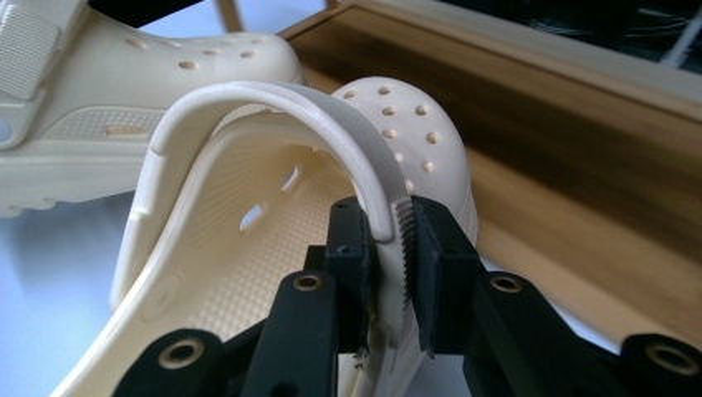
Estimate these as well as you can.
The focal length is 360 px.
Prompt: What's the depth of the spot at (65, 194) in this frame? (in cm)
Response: 20.5 centimeters from the camera.

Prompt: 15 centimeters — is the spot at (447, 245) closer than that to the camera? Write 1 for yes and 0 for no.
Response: 1

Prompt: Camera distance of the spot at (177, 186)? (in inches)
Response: Close to 5.6 inches.

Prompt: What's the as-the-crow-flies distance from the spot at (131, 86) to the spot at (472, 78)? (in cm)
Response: It comes to 26.9 centimeters.

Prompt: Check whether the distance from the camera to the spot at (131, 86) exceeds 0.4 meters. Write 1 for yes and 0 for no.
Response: 0

